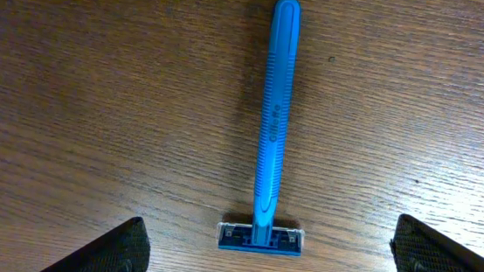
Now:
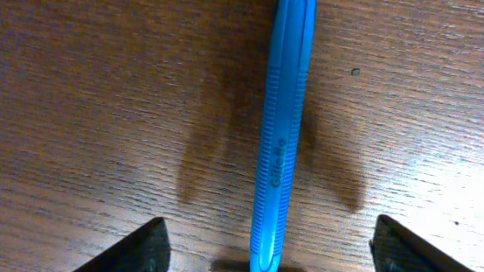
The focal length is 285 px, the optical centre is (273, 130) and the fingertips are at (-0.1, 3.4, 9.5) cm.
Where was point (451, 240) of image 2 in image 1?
[413, 195]
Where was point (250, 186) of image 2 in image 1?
[254, 149]
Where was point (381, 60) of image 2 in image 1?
[350, 51]
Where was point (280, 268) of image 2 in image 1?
[276, 216]
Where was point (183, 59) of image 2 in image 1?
[206, 49]
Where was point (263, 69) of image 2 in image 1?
[264, 57]
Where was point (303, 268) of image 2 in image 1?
[296, 221]
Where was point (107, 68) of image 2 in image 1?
[152, 56]
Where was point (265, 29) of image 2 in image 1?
[266, 28]
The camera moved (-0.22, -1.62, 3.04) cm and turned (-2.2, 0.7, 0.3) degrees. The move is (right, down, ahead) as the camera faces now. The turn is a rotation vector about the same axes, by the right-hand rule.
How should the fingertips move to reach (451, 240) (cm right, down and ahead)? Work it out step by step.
In image 1: (413, 195)
Lens distortion: small
With the camera's turn undone = (413, 195) rotated by (2.2, -0.7, -0.3) degrees = (408, 183)
Shift in y = 183 - 240 = -57 px
Pixels from centre = 183 - 130 = 53 px
Depth = (focal length * move down - pixels from centre * move ahead) / shift = (285 * (-1.62) - 53 * 3.04) / (-57) = (-461.7 - 161.12) / (-57) = -622.82 / (-57) = 10.9 cm
Right of the camera = (x - centre x) * depth / focal length = (451 - 273) * 10.9 / 285 = 6.8 cm
Down from the camera = (y - centre y) * depth / focal length = (240 - 130) * 10.9 / 285 = 4.2 cm
Offset = (right, down, depth) - fingertips = (6.8, 4.2, 10.9) - (-0.1, 3.4, 9.5) = (6.9, 0.8, 1.4) cm
Would closing now pinch that exact spot? no
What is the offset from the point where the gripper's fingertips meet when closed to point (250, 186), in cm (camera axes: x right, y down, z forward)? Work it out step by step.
In image 1: (254, 149)
Lens distortion: small
With the camera's turn undone = (254, 149) rotated by (2.2, -0.7, -0.3) degrees = (251, 138)
Shift in y = 138 - 186 = -48 px
Pixels from centre = 138 - 130 = 8 px
Depth = (focal length * move down - pixels from centre * move ahead) / shift = (285 * (-1.62) - 8 * 3.04) / (-48) = (-461.7 - 24.32) / (-48) = -486.02 / (-48) = 10.1 cm
Right of the camera = (x - centre x) * depth / focal length = (250 - 273) * 10.1 / 285 = -0.8 cm
Down from the camera = (y - centre y) * depth / focal length = (186 - 130) * 10.1 / 285 = 2.0 cm
Offset = (right, down, depth) - fingertips = (-0.8, 2.0, 10.1) - (-0.1, 3.4, 9.5) = (-0.7, -1.4, 0.6) cm
Would closing now pinch that exact spot? maybe
